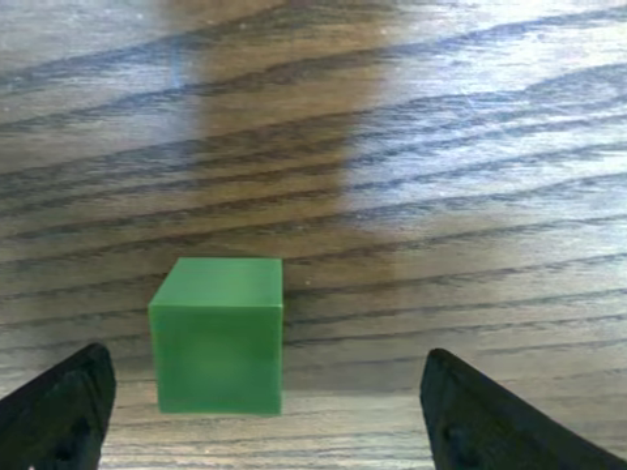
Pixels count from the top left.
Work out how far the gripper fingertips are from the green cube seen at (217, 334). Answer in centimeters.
2.1
